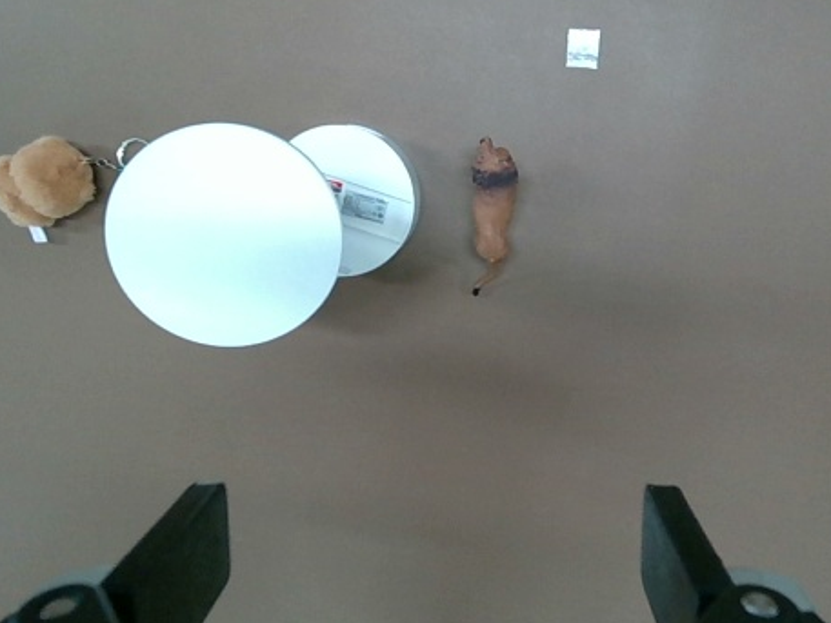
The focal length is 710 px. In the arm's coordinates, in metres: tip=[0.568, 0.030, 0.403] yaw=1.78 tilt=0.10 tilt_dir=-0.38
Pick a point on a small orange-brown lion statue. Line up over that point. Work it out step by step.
Small orange-brown lion statue: at (495, 171)
Where the gripper would land: (497, 228)
Error right in the image ≈ 0.001 m
Error up in the image ≈ 0.048 m
Image right, in the arm's axes = (cos(yaw), sin(yaw)) = (cos(1.78), sin(1.78)) = (-0.208, 0.978)
Image up, in the arm's axes = (-sin(yaw), cos(yaw)) = (-0.978, -0.208)
Move = error right · image right + error up · image up = 0.001 · (-0.208, 0.978) + 0.048 · (-0.978, -0.208) = (-0.047, -0.009) m
Target = tip + move = (0.568, 0.030) + (-0.047, -0.009) = (0.521, 0.021) m
Distance to move = √((-0.047)² + (-0.009)²) = 0.048 m
Lined up before the move (within 0.02 m)? 0.048 ≥ 0.02, so no
